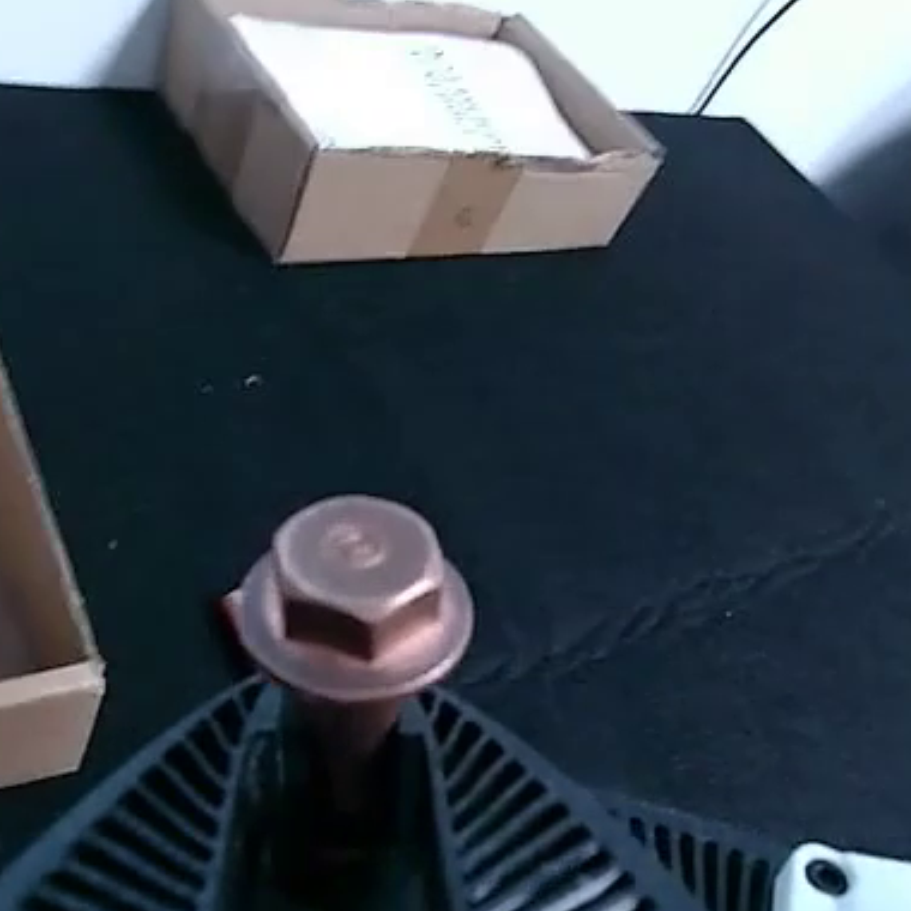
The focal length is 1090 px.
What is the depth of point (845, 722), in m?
0.413
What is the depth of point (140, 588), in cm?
33.8
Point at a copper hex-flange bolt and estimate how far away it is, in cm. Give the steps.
Location: (348, 595)
Opposite edges: (279, 531), (432, 684)
Apparent size = √((432 − 279)² + (684 − 531)²) = 216 px
Real size ≈ 2.0 cm
Depth = focal length × real size / apparent size = 1090 × 2.0 / 216 = 10.1 cm
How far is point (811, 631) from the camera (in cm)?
43.6
